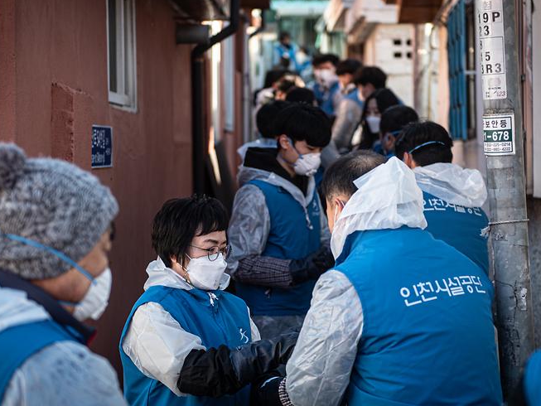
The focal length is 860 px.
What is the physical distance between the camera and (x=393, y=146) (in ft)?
20.7

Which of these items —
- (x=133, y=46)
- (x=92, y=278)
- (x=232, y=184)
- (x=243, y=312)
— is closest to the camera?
(x=92, y=278)

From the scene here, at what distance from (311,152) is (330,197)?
5.48ft

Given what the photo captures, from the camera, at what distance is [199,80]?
8.58 meters

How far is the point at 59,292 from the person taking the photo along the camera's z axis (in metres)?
1.95

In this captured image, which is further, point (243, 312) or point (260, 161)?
point (260, 161)

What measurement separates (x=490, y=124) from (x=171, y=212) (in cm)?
139

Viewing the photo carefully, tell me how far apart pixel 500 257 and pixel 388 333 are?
42.1 inches

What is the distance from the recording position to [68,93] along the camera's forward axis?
417cm

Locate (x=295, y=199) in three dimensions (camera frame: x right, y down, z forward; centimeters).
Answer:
(14, -2, 480)

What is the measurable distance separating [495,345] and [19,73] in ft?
7.00

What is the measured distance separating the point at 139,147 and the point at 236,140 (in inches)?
340

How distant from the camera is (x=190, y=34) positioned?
7657mm

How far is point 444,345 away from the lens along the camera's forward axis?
278cm

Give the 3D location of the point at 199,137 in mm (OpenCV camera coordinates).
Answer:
(-725, -670, 8708)

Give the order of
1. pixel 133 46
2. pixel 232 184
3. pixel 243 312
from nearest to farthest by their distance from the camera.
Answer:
pixel 243 312 < pixel 133 46 < pixel 232 184

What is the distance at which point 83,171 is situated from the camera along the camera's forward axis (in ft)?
6.58

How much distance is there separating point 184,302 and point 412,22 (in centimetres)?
873

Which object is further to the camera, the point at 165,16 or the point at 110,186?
the point at 165,16

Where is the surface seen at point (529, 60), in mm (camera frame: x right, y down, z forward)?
(1691, -927, 5623)

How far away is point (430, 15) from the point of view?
1085 centimetres

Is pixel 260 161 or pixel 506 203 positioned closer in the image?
pixel 506 203

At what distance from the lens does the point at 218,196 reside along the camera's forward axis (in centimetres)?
935
